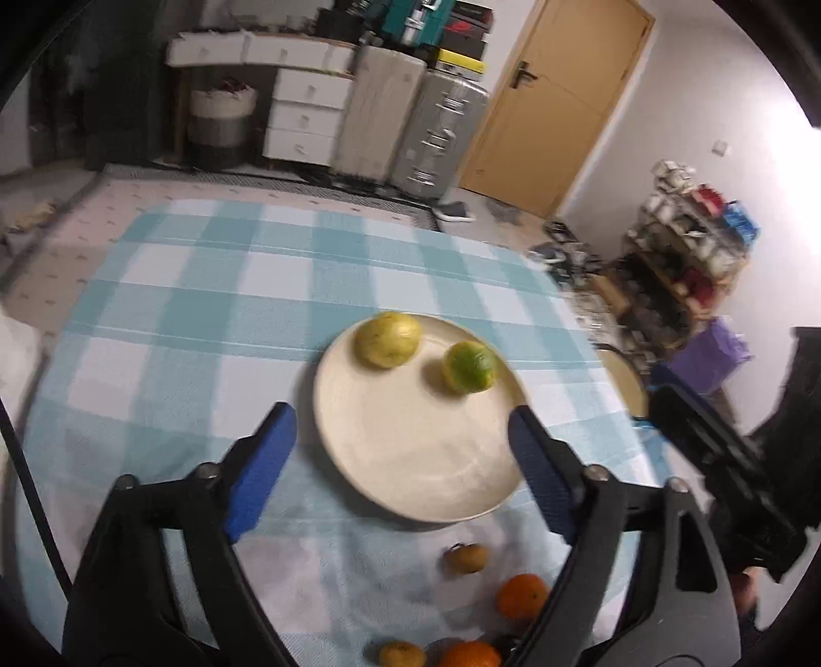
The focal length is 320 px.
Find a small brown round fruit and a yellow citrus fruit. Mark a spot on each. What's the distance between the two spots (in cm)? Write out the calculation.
Small brown round fruit: pixel (466, 559), depth ≈ 17.1 cm
Yellow citrus fruit: pixel (389, 339), depth ≈ 26.0 cm
Gap across the image ≈ 16.1 cm
Depth gap = 26.0 − 17.1 = 8.9 cm
Distance = √(gap across the image² + depth gap²) = √(16.1² + 8.9²) = 18.4 cm
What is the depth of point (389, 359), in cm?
26.5
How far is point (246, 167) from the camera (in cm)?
138.2
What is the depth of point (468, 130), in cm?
133.1
